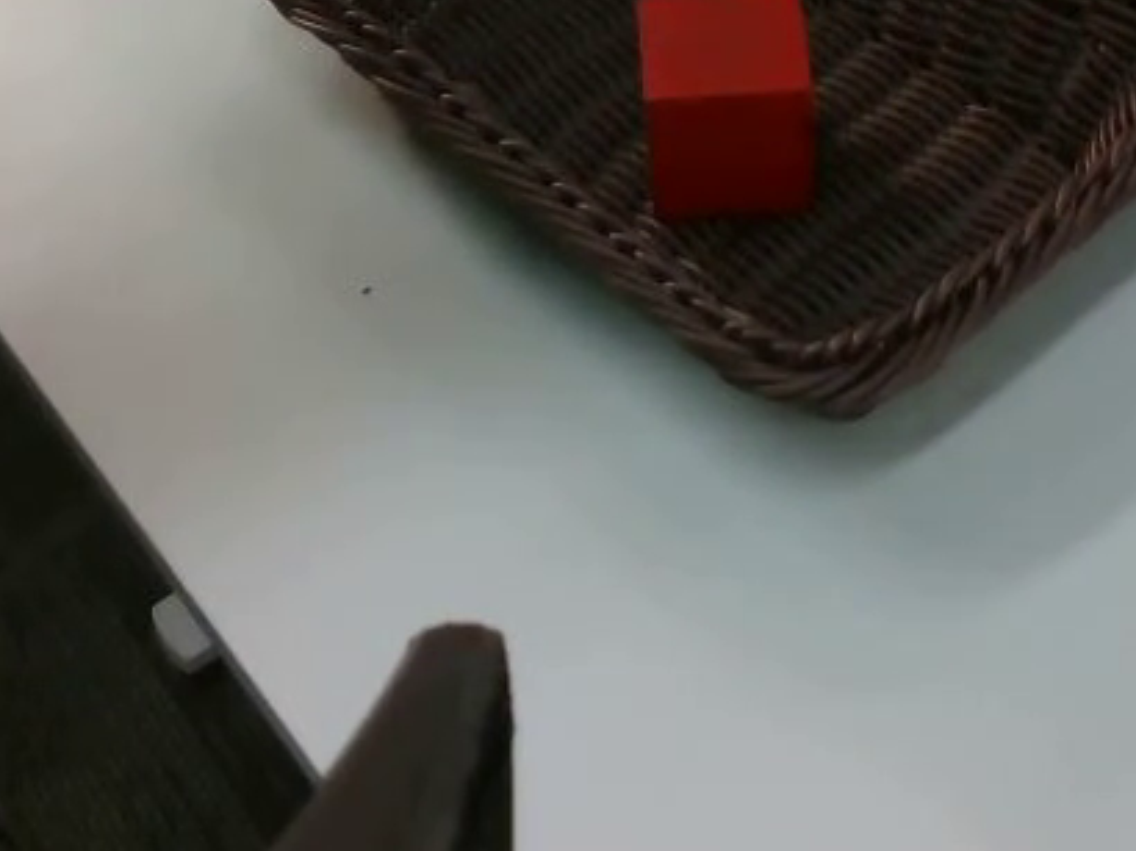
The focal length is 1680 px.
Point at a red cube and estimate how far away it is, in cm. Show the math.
Pixel: (727, 51)
Opposite edges: (647, 107), (813, 94)
Apparent size = √((813 − 647)² + (107 − 94)²) = 167 px
Physical size ≈ 4.7 cm
Depth = focal length × physical size / apparent size = 1680 × 4.7 / 167 = 47.3 cm
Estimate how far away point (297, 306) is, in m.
0.51
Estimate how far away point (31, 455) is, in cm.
140.7
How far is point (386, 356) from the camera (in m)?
0.50
